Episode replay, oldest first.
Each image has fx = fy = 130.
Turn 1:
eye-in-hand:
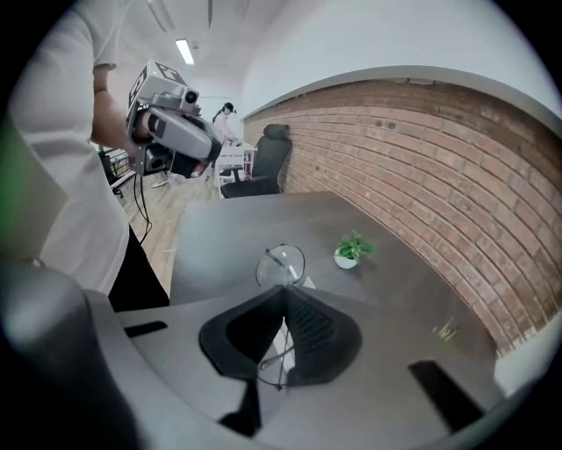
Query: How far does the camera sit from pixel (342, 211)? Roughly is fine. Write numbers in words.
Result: six hundred six millimetres
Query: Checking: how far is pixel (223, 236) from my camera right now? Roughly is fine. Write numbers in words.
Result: three hundred seventy-five millimetres
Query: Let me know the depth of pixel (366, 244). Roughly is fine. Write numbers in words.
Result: three hundred six millimetres
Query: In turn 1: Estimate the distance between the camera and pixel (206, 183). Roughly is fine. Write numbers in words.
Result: two thousand seven hundred two millimetres
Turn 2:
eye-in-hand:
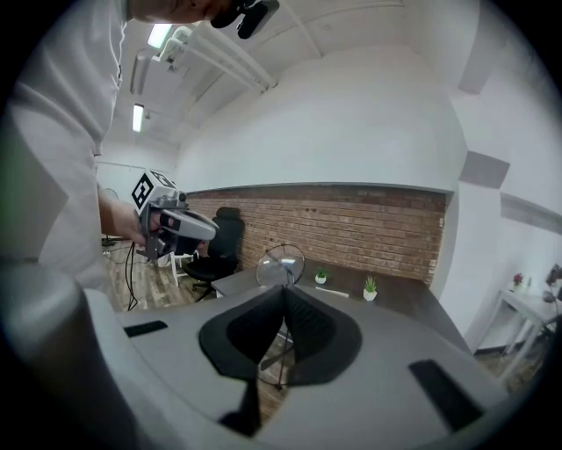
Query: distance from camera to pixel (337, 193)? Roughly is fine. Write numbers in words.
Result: one thousand forty-seven millimetres
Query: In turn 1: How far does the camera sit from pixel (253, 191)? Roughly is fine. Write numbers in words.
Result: one thousand three hundred sixty millimetres
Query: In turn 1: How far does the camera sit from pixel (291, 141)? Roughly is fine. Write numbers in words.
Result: one thousand two hundred seventeen millimetres
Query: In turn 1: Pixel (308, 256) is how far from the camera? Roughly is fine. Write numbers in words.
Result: three hundred fifty-six millimetres
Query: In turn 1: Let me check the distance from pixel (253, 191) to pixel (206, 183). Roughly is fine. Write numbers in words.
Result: two thousand fifty-five millimetres
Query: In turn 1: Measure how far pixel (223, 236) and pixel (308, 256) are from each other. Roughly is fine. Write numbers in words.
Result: two hundred fifty-two millimetres
